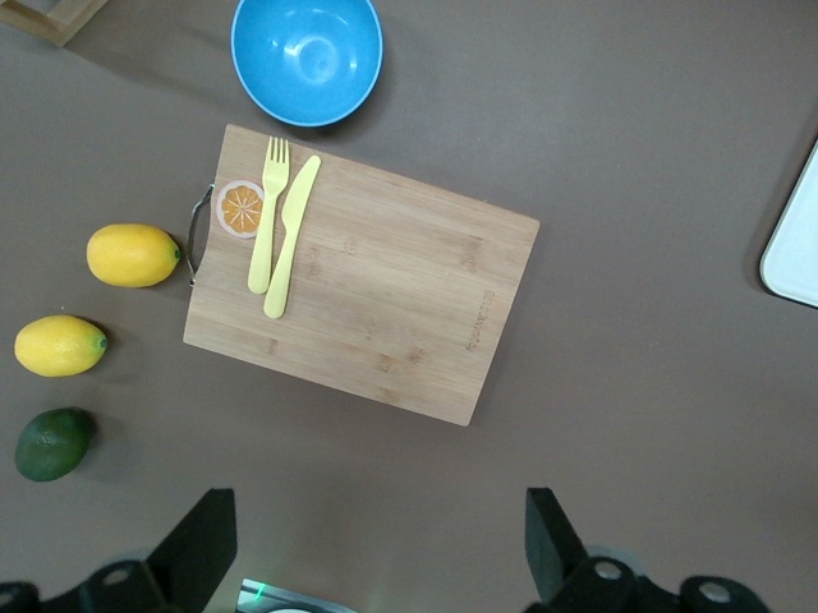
Input: Which direction would be a mistaken instruction for sliding from the orange seen at column 239, row 201 over to the dark green fruit seen at column 55, row 439 in this image, right or left?
Output: right
Input: If you trim the photo inward from its left edge, which gets cut off first, the orange seen at column 239, row 201 or the dark green fruit seen at column 55, row 439?
Output: the dark green fruit
Input: To push the white plate seen at column 790, row 256 off the farther of the photo's left and right edges, which side of it do I poke, right or left?
Output: right
